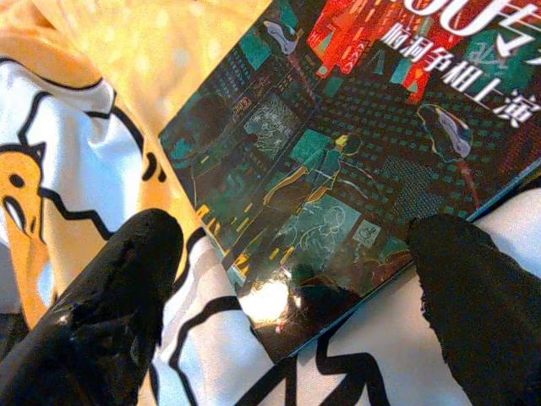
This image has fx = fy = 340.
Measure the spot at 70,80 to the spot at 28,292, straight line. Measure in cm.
around 16.3 centimeters
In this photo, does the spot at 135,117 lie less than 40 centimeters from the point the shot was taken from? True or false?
true
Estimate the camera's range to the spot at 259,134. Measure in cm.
around 16.3 centimeters
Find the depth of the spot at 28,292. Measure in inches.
around 9.4 inches
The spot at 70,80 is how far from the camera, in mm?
around 270 millimeters
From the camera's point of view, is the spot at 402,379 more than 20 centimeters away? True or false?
false
